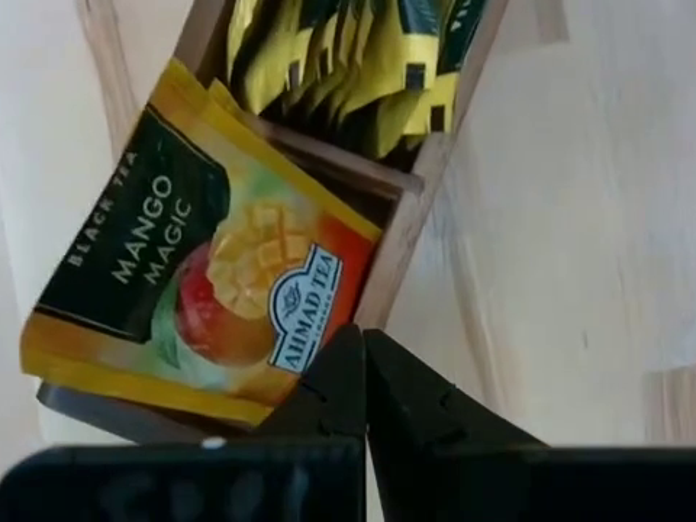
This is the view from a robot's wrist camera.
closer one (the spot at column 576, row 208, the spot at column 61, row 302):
spot at column 61, row 302
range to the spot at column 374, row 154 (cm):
11.7
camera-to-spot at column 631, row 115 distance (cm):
18.2
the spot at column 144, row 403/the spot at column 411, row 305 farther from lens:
spot at column 411, row 305
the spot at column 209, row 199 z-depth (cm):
10.3
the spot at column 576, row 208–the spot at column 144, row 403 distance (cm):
16.1
